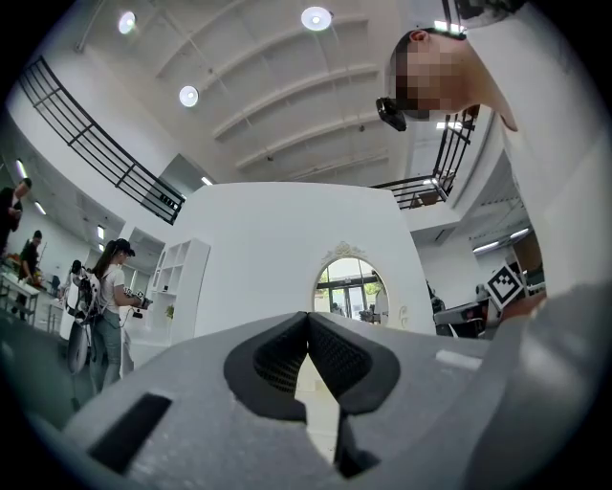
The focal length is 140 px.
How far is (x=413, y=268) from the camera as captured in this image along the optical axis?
0.759 m

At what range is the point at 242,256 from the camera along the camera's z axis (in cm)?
130.5

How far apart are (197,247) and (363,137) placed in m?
5.900

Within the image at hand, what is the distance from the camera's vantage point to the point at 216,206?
206.5 cm

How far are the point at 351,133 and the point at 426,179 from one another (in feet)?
10.122

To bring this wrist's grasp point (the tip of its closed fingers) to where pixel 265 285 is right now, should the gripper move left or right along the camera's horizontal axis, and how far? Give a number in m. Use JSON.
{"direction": "left", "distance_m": 0.329}

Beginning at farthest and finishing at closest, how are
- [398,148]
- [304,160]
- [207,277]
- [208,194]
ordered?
[304,160], [398,148], [208,194], [207,277]

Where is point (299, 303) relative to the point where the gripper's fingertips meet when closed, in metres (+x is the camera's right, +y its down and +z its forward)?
(-0.054, 0.365, 0.796)

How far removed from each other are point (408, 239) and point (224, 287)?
5.195ft

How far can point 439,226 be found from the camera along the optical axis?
221.9 centimetres

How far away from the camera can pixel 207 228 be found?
1.872m

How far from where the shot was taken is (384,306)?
2.386 ft

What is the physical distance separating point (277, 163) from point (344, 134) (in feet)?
9.087

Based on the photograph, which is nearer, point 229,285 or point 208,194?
point 229,285

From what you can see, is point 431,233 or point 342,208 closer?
point 342,208

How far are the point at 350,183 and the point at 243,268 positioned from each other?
623.0cm

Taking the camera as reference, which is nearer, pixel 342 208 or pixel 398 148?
pixel 342 208

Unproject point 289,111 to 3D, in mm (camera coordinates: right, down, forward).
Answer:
(-559, -4158, 3691)

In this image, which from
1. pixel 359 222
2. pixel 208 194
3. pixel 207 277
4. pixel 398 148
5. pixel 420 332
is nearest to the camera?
pixel 420 332

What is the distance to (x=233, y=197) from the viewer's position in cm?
194.3

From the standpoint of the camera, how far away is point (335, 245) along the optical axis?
1.011m

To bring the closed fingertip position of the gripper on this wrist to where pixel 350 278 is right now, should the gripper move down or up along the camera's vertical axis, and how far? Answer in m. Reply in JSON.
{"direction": "down", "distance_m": 0.186}

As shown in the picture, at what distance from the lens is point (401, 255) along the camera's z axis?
2.695 feet

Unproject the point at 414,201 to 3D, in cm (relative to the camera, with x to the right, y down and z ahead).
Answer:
(256.6, -93.6, 290.0)

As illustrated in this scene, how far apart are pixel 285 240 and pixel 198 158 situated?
4.918m

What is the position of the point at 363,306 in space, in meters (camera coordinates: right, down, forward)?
(0.340, 0.394, 0.780)

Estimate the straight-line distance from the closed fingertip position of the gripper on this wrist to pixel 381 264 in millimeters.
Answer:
867
